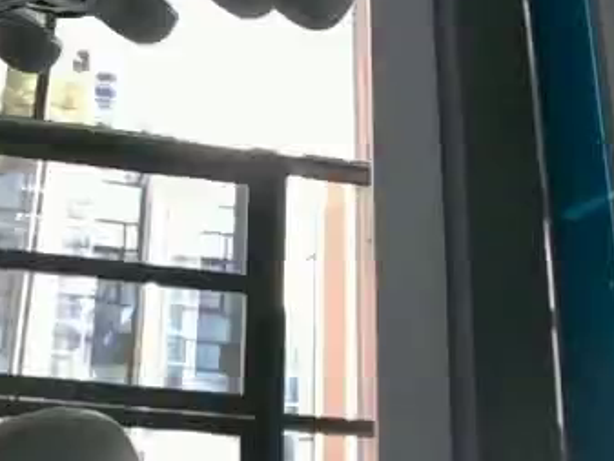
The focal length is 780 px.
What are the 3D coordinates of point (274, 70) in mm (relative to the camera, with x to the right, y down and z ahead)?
(-137, -629, 3079)

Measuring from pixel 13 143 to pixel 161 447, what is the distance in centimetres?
118.8

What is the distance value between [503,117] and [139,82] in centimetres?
132.1

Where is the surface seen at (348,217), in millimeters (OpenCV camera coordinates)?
(144, -50, 3077)

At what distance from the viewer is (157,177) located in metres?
2.82

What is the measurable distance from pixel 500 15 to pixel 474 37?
0.459 feet

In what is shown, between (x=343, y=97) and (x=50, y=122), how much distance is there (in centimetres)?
115.7

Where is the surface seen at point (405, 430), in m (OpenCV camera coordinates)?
(0.308, 0.662, 2.714)

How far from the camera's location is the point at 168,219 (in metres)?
2.80

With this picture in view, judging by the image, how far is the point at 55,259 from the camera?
8.660 ft

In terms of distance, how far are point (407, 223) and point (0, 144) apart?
1.47m

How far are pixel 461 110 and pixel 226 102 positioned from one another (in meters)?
0.85

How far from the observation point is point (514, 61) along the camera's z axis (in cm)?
301.6

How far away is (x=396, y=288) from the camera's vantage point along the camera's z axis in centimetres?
280.3

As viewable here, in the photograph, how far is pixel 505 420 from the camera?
2.71 meters

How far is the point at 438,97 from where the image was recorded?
3012 mm

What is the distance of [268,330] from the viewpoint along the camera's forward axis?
2841 mm

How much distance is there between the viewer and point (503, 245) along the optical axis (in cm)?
284.1
